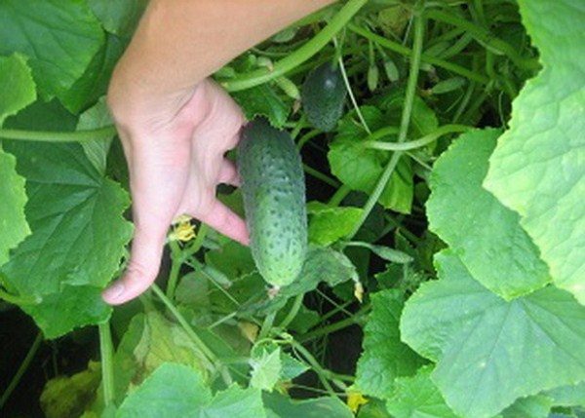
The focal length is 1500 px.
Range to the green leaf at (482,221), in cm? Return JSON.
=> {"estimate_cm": 93.2}
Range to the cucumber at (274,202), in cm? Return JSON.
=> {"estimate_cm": 98.2}
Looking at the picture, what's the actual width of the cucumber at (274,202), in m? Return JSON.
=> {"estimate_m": 0.039}
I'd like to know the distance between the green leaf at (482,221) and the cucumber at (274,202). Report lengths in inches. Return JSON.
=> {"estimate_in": 5.5}
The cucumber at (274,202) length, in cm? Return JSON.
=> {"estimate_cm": 11.0}
